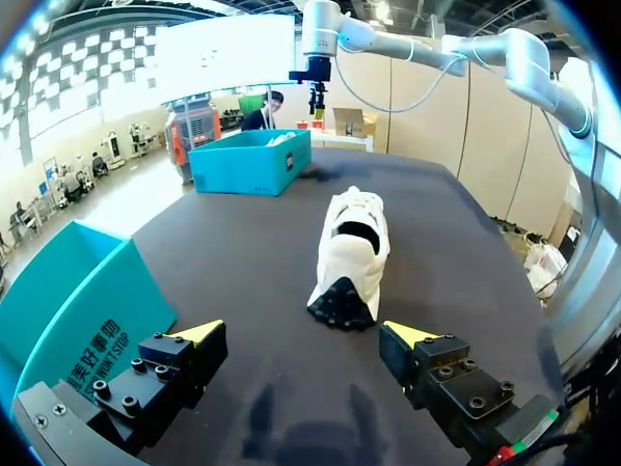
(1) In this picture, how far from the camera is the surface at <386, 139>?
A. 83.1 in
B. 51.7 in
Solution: A
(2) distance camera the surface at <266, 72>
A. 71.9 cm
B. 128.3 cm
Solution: B
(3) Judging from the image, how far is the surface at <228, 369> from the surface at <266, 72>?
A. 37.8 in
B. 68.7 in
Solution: B
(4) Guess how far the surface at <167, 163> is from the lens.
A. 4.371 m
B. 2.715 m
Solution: A
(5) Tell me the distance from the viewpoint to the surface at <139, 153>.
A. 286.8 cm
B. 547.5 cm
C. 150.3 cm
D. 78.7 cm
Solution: B
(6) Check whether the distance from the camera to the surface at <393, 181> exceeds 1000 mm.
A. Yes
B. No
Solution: B
